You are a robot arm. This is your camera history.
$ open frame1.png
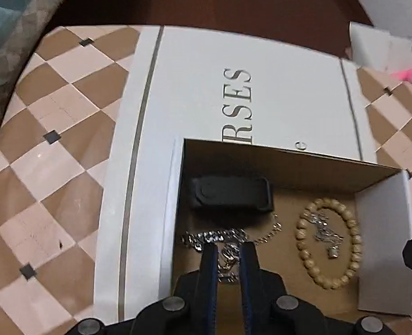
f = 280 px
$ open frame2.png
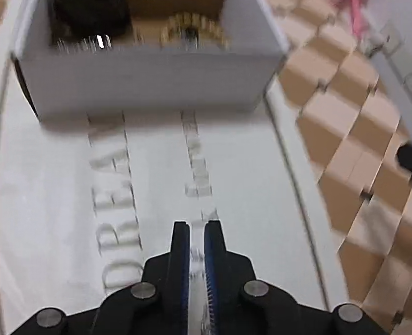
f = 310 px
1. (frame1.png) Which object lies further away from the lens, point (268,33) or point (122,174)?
point (268,33)
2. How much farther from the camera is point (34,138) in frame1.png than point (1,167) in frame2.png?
1.5 inches
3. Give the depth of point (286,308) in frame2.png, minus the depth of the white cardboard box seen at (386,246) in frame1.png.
-4.5 inches
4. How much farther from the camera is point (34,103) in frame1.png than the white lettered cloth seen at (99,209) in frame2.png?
1.7 inches
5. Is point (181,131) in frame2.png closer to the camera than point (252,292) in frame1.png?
no
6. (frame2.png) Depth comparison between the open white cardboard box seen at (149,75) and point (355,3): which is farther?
point (355,3)
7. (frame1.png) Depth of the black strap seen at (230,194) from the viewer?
approx. 6.8 inches
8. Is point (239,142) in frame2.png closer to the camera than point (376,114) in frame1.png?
yes
